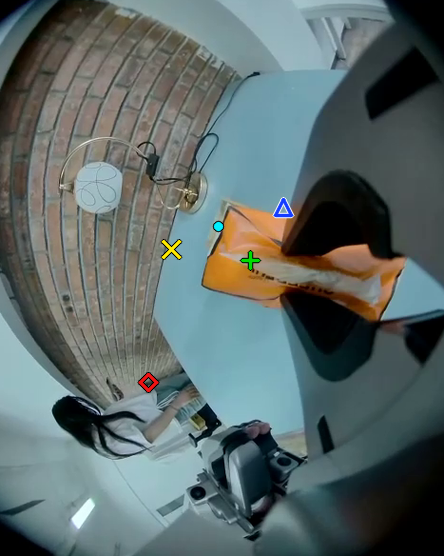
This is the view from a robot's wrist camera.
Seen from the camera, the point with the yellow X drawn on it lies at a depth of 601 mm.
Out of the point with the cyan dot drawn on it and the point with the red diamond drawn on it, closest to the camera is the point with the cyan dot drawn on it.
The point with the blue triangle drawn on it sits 282 mm from the camera.
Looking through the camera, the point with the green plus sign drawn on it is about 102 mm away.
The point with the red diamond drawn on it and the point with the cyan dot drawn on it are 2325 mm apart.
